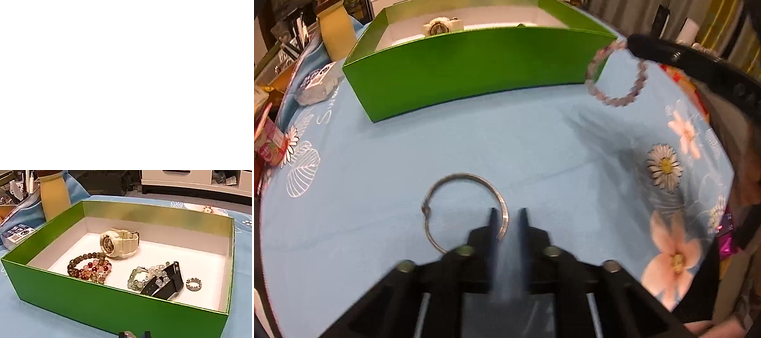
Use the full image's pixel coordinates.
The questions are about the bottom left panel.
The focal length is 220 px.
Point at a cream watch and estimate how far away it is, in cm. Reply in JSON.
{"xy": [120, 243], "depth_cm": 33.8}
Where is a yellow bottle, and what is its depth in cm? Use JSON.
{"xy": [54, 195], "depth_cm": 44.9}
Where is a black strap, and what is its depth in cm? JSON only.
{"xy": [171, 285], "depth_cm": 27.5}
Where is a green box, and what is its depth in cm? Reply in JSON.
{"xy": [125, 305], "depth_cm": 20.4}
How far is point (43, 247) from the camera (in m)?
0.33
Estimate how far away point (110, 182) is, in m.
1.71
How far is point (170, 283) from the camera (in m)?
0.27
